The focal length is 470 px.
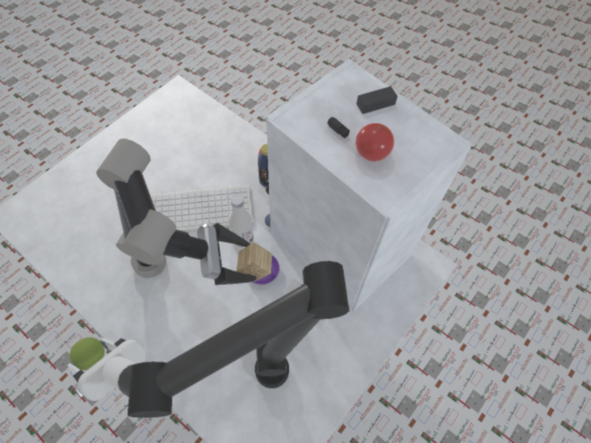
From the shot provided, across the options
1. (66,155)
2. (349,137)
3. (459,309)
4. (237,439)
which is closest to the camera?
(349,137)

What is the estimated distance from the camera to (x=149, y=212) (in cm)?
81.6

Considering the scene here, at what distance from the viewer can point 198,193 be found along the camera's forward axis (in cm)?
137.7

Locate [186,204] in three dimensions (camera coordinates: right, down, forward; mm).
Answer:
(-313, -49, 1358)

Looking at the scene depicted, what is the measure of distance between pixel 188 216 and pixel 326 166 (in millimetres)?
603

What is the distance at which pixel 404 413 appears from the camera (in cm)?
190.9

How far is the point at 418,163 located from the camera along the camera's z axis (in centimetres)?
87.4

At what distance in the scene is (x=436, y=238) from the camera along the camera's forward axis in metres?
2.309

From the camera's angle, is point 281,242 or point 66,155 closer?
point 281,242

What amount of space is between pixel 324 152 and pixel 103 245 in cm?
74.9

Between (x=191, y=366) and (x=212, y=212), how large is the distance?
0.720 meters

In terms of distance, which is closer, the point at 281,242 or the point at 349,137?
the point at 349,137

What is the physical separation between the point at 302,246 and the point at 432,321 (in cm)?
113.5

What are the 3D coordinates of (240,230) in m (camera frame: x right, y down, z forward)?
(-0.139, 0.023, 1.191)

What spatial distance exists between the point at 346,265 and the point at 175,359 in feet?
1.593

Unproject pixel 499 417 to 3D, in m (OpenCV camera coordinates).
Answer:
(0.814, 0.779, 1.914)

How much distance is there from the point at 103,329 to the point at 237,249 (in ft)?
1.303

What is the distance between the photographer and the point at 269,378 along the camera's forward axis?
110.6cm

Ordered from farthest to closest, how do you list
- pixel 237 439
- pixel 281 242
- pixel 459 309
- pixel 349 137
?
1. pixel 459 309
2. pixel 281 242
3. pixel 237 439
4. pixel 349 137

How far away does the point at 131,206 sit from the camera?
814mm

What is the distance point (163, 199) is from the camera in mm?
1363

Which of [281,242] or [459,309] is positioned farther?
[459,309]

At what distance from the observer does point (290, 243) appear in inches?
49.25
